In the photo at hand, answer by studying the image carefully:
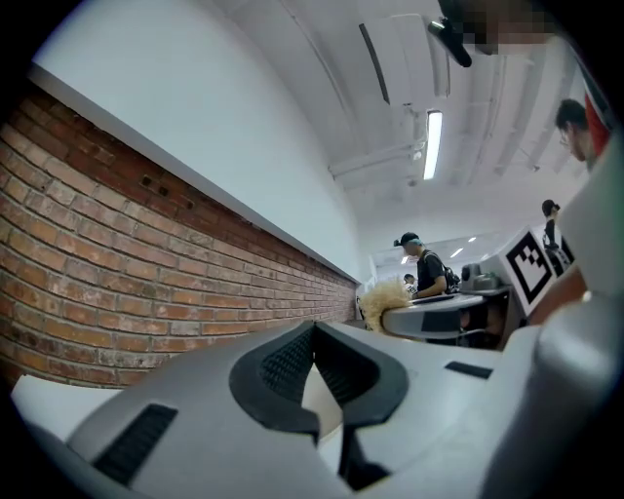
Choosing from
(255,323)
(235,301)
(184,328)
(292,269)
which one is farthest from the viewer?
(292,269)

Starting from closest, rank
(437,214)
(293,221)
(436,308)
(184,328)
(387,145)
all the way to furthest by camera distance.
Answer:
(436,308), (184,328), (293,221), (387,145), (437,214)

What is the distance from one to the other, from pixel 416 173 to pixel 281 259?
2.770 metres

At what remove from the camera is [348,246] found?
223.8cm

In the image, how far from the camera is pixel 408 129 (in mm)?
1491

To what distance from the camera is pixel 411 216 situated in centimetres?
302.7

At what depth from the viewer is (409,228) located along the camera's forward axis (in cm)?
301.2

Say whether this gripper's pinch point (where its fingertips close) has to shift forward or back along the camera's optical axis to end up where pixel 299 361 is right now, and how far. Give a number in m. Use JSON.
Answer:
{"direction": "back", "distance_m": 0.031}

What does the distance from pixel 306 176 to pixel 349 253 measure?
4.562 ft

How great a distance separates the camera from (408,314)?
12.2 cm

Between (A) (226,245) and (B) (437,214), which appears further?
(B) (437,214)

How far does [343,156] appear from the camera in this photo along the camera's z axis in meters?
2.120

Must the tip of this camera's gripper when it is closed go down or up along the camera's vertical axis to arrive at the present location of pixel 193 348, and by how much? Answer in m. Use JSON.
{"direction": "down", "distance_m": 0.321}

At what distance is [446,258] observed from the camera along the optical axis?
138.08 inches

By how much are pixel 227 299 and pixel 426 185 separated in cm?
413.7

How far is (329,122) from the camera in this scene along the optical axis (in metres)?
1.596

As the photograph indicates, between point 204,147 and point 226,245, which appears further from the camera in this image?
point 226,245

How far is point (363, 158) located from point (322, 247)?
4.708ft

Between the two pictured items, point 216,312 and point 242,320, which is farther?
point 242,320

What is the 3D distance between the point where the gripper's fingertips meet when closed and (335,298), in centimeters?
187.7

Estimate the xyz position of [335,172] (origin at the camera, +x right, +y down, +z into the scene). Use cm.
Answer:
(34.6, -112.9, 203.1)

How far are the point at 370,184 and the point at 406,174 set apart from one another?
2.212 feet

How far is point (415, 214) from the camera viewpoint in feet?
9.832

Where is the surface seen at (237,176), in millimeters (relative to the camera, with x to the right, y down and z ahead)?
(-324, -312, 560)

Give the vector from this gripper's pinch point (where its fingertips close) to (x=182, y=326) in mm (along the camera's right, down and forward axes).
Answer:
(-473, 224, 281)

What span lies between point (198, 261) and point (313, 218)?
900 millimetres

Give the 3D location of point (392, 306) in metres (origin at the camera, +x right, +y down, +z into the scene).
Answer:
(0.088, 0.064, 0.145)
